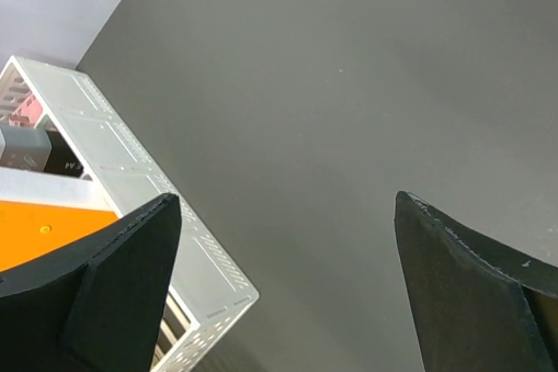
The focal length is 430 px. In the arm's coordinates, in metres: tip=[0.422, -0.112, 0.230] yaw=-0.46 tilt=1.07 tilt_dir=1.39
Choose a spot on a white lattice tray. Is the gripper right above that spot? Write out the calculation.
White lattice tray: at (209, 295)
Going straight down, the gripper lands at: (410, 205)
Gap right in the image: about -0.145 m
Gap up in the image: about -0.071 m
Image right, in the arm's axes = (cos(yaw), sin(yaw)) = (cos(-0.46), sin(-0.46)) = (0.896, -0.444)
Image up, in the arm's axes = (-sin(yaw), cos(yaw)) = (0.444, 0.896)
Move = gap right * image right + gap up * image up = -0.145 * (0.896, -0.444) + (-0.071) * (0.444, 0.896) = (-0.161, 0.001) m
Target = tip + move = (0.422, -0.112) + (-0.161, 0.001) = (0.261, -0.111) m
Distance to move = sqrt((-0.161)^2 + 0.001^2) = 0.161 m
Lined up (within 0.02 m)? 0.161 >= 0.02, so no
